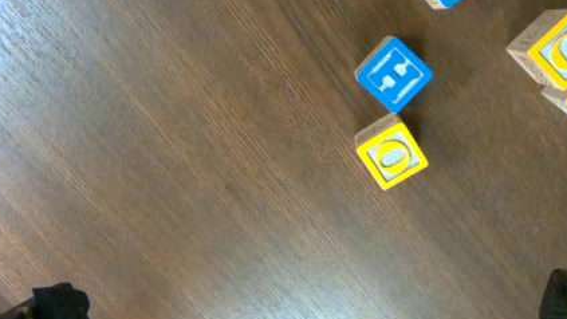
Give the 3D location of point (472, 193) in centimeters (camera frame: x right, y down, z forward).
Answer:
(12.2, 2.2, 27.6)

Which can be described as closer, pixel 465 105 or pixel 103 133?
pixel 465 105

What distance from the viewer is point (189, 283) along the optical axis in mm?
320

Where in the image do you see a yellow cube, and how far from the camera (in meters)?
(393, 154), 0.243 meters

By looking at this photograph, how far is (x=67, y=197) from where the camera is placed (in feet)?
1.02

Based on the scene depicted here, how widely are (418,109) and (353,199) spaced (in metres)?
0.07

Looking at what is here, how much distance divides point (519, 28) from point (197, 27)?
7.49 inches

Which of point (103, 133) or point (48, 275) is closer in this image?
point (103, 133)

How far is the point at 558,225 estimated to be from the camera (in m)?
0.28

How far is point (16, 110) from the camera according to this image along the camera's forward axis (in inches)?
11.71

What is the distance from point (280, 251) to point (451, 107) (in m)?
0.15

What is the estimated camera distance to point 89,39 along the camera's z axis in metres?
0.28

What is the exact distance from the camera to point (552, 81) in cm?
22.0

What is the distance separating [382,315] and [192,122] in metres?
0.19

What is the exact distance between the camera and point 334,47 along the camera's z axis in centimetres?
26.0

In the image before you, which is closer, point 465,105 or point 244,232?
point 465,105

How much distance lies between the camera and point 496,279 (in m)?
0.29

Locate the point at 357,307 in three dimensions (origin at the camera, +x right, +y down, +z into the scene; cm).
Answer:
(5.3, 10.6, 31.0)
